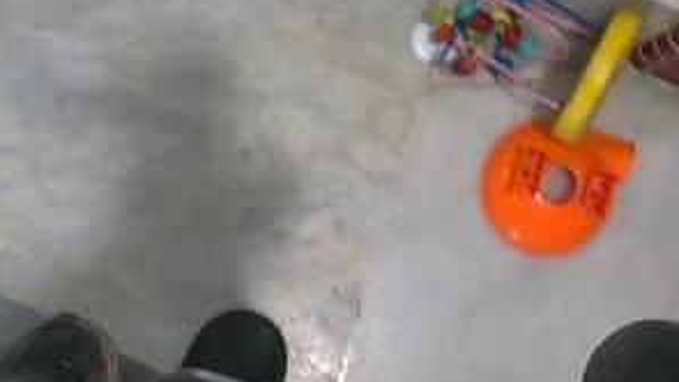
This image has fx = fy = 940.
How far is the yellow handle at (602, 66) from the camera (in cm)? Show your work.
Actual span ≈ 8.4 cm
Edges: (563, 142), (634, 7)
Span in the image = √((634 − 563)² + (142 − 7)²) = 153 px
Depth = focal length × actual span ÷ span in the image = 940 × 8.4 ÷ 153 = 51.6 cm
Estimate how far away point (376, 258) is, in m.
0.63
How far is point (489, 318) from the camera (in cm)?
62.9
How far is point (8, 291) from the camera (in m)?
0.62
